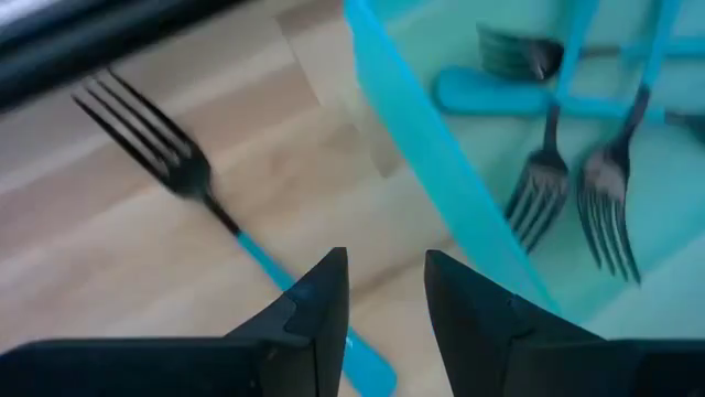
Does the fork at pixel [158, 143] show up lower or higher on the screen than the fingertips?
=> higher
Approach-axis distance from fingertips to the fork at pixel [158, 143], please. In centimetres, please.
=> 5.1 centimetres
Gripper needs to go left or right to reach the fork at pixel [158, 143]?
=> left
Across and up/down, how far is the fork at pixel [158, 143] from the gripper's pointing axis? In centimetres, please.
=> left by 9.3 centimetres / up by 2.8 centimetres
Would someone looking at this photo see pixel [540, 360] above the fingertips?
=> no
